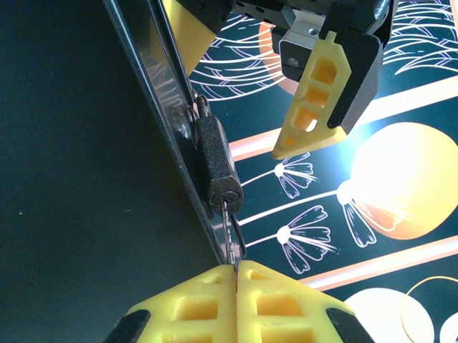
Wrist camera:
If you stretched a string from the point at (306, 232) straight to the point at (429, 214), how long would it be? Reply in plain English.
They're about 28.0 cm apart.

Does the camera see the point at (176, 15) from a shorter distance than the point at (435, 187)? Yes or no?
Yes

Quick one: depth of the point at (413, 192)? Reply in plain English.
Estimated at 63.3 cm.

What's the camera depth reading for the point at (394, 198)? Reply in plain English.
The camera is 63.6 cm from the point at (394, 198).

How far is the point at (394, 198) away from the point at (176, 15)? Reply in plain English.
Estimated: 63.8 cm.

